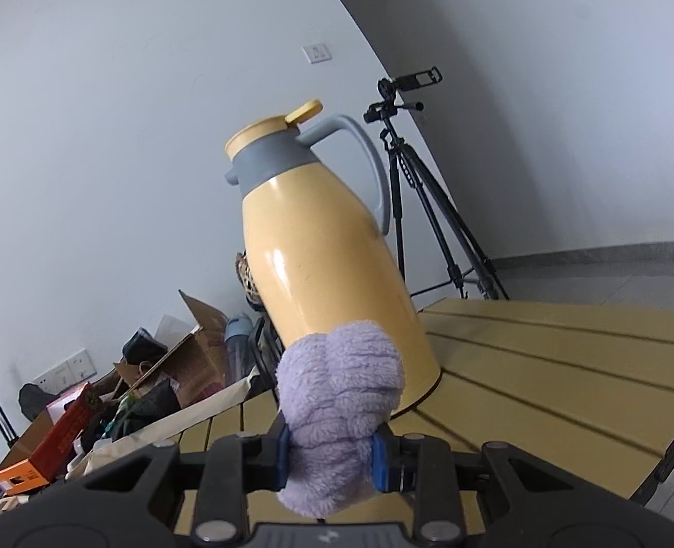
I need to know which is nearer the camera, the surface at x=167, y=492 or the surface at x=559, y=176. Answer: The surface at x=167, y=492
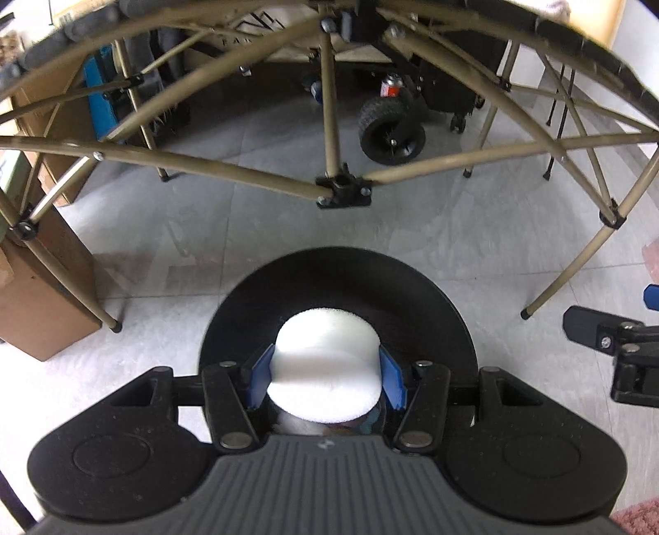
I need to know which is nearer the camera, the surface at x=538, y=266 or the surface at x=516, y=192. Answer: The surface at x=538, y=266
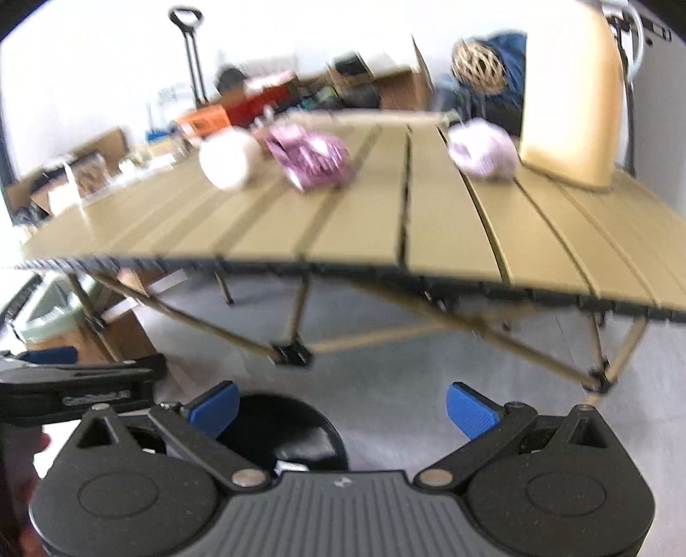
I need to know which is nearer the camera, the surface at x=495, y=357 or the surface at x=255, y=434. Answer: The surface at x=255, y=434
